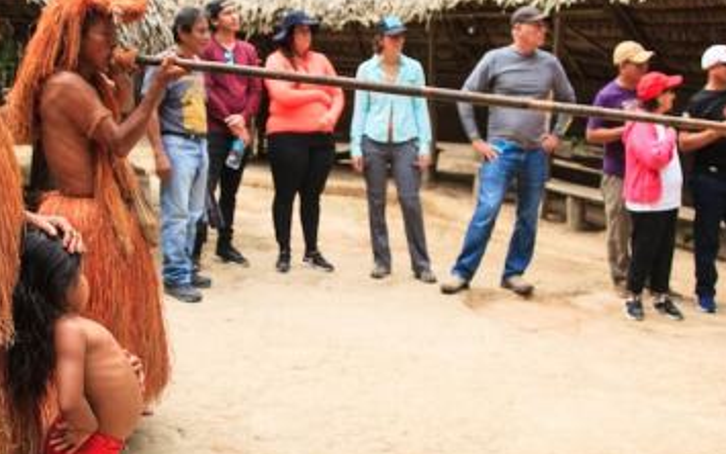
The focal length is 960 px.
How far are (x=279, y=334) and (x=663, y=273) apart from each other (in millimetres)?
2567

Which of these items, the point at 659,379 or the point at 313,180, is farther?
the point at 313,180

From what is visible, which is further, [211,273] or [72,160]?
[211,273]

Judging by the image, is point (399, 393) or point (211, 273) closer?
point (399, 393)

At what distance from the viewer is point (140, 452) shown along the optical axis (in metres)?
3.56

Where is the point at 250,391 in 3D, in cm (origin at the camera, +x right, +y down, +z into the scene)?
(-51, 74, 433)

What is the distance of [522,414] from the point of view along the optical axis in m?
4.22

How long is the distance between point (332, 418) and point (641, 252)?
2.76m

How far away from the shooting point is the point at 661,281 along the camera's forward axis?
20.4 ft

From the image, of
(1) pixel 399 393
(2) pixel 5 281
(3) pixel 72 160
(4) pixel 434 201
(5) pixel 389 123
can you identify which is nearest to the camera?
(2) pixel 5 281

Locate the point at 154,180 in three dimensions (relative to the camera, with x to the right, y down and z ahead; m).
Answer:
(-2.44, -0.54, 11.05)

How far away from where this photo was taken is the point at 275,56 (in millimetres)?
6374

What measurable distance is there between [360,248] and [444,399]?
3.77 metres

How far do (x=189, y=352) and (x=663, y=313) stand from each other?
10.1 feet

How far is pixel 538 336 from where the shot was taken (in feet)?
18.2

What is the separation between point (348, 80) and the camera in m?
3.46

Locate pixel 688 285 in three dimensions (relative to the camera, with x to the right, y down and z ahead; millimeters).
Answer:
(2426, 429, 7351)

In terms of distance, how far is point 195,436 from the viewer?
12.3 ft

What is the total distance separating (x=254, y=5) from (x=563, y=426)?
9339mm

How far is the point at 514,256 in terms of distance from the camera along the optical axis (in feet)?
21.5

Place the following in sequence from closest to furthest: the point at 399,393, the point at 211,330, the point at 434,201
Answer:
the point at 399,393, the point at 211,330, the point at 434,201

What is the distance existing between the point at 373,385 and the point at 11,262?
2.63m

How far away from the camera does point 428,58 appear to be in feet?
40.9
